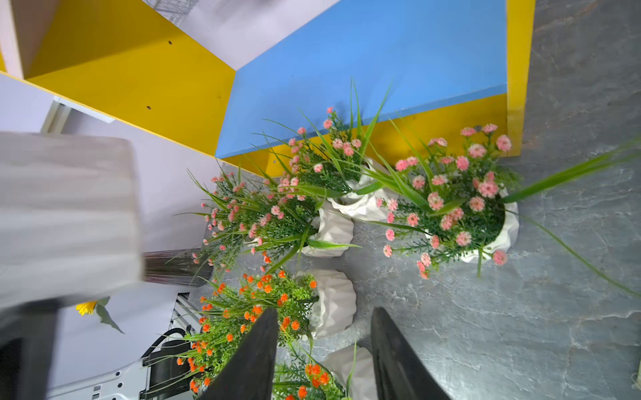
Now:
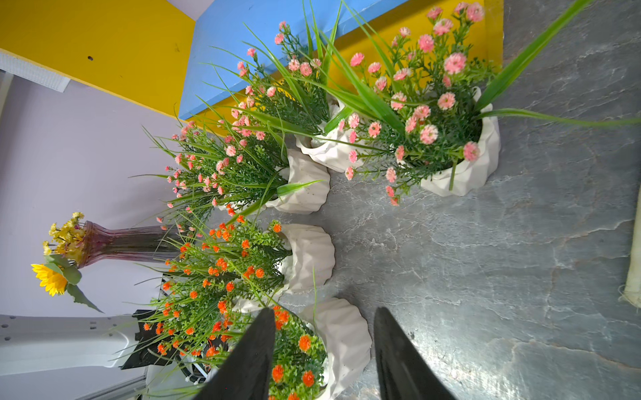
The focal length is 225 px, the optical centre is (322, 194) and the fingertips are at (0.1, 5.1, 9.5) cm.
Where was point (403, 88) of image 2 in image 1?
[439, 189]
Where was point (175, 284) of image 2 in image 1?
[212, 325]
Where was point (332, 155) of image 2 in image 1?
[360, 212]
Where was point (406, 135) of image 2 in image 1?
[442, 229]
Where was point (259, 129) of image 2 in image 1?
[302, 193]
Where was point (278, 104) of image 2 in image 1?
[322, 175]
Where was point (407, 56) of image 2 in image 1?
[442, 159]
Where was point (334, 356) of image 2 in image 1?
out of view
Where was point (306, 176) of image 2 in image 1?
[334, 227]
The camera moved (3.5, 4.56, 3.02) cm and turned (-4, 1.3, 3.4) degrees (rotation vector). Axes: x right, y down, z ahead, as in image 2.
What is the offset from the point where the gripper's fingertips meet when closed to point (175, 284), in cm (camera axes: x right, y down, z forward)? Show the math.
Same point in image 1: (212, 325)
Lens distortion: small
With the camera's turn undone = (212, 325) rotated by (4, -1.3, -3.4) degrees = (217, 312)
Disparity in x = 217 - 175 = 42 px
Pixels from centre = 217 - 322 = -105 px
Depth = (focal length * move right - pixels from centre * move ahead) / disparity = (225 * 3.5 - (-105) * 3.02) / 42 = (787.5 - (-317.1)) / 42 = 1104.6 / 42 = 26.3 cm
Right of the camera ~ -17.3 cm
Down from the camera ~ 9.9 cm
Offset = (right, down, depth) - fingertips = (-17.3, 9.9, 26.3) - (0.1, 5.1, 9.5) = (-17.4, 4.8, 16.8) cm
Between the fingers? no
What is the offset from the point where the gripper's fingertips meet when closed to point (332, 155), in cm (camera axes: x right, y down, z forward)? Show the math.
Same point in image 1: (360, 212)
Lens distortion: small, but non-square pixels can throw off triangulation
Depth ~ 29.0 cm
Right of the camera ~ 1.3 cm
Down from the camera ~ -4.7 cm
Offset = (right, down, depth) - fingertips = (1.3, -4.7, 29.0) - (0.1, 5.1, 9.5) = (1.2, -9.8, 19.5) cm
Between the fingers? no
